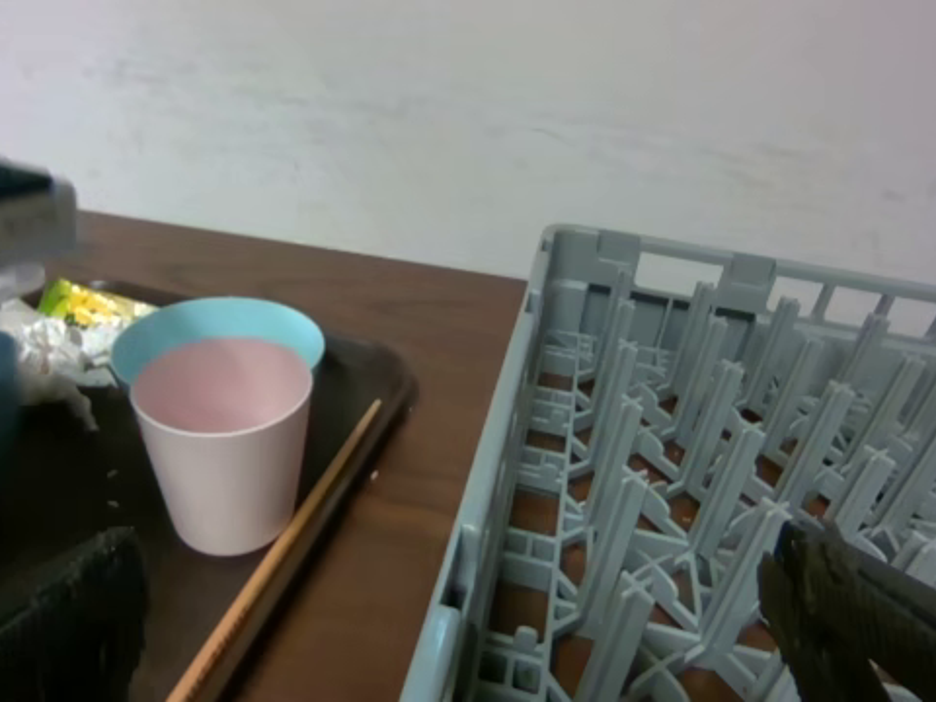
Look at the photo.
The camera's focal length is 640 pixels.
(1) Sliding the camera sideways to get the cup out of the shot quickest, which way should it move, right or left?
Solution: right
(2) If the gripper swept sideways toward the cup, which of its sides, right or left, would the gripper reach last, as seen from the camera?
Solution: left
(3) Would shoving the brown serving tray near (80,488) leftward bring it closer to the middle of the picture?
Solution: no
